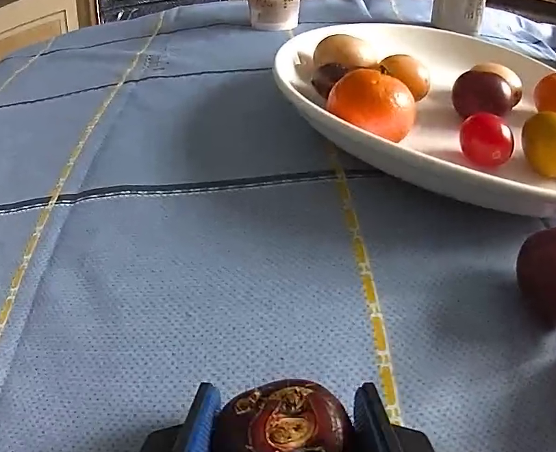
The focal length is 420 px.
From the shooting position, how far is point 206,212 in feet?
0.653

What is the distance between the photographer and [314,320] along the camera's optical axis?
15.2 centimetres

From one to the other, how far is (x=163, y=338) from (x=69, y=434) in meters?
0.050

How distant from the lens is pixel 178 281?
0.550 ft

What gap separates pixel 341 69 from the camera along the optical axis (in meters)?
0.245

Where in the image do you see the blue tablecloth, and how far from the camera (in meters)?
(127, 279), 0.170 meters

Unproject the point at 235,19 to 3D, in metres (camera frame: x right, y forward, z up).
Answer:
(-0.052, 0.474, 0.255)

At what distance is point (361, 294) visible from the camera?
161mm

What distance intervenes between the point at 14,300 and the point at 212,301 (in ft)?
0.308

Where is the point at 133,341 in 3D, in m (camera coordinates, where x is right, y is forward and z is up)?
(-0.054, 0.147, -0.042)

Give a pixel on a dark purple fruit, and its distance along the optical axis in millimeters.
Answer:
(286, 450), 92 millimeters

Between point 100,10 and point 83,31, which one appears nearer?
point 83,31

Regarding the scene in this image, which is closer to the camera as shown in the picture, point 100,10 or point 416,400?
point 416,400

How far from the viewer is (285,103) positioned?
28.7 centimetres

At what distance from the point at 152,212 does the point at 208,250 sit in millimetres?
41

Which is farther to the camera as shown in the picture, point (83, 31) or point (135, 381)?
point (83, 31)

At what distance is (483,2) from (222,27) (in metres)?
0.315

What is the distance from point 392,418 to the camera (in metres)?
0.122

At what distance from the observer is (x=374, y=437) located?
0.088 metres
